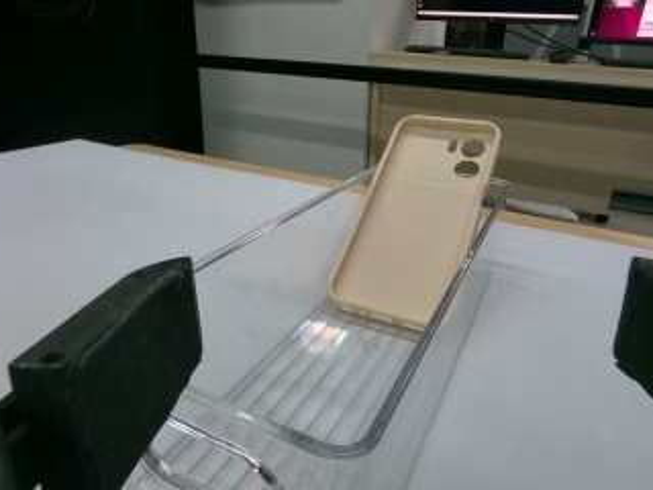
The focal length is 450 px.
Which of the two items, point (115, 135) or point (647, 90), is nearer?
point (647, 90)

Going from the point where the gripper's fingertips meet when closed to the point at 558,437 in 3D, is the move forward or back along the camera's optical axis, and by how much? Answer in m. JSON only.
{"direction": "forward", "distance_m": 0.076}

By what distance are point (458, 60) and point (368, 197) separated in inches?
47.67

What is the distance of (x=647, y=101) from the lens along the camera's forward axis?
87.9cm

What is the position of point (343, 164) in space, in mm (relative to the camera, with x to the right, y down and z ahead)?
(69, -301, 1661)

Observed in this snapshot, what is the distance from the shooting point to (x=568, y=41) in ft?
5.178

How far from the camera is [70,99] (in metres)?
1.509

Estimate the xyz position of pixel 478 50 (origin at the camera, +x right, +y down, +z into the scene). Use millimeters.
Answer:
(537, -687, 1513)

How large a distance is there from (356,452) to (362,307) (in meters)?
0.162

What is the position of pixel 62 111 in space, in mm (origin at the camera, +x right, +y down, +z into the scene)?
(-854, -435, 1517)

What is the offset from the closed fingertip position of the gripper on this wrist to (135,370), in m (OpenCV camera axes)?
(-0.048, 0.013, -0.039)

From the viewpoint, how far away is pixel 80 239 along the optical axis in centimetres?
37.6

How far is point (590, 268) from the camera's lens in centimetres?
33.7

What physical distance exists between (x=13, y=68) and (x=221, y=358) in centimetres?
161.1

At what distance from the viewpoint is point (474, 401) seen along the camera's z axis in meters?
0.209

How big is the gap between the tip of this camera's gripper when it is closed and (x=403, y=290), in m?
0.162

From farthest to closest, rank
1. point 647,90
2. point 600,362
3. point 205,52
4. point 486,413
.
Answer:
1. point 205,52
2. point 647,90
3. point 600,362
4. point 486,413

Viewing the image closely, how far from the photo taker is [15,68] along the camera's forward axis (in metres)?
1.436

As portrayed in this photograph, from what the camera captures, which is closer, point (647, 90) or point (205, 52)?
point (647, 90)

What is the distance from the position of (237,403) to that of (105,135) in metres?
1.604

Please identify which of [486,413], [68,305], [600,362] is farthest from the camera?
[68,305]

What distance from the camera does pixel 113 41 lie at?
1470 mm

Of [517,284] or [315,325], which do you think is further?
[517,284]

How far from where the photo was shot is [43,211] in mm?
435

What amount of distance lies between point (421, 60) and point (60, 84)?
1.155 metres

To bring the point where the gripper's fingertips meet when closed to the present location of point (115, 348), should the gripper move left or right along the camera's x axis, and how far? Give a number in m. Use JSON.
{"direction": "left", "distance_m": 0.049}

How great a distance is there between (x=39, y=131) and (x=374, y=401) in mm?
1679
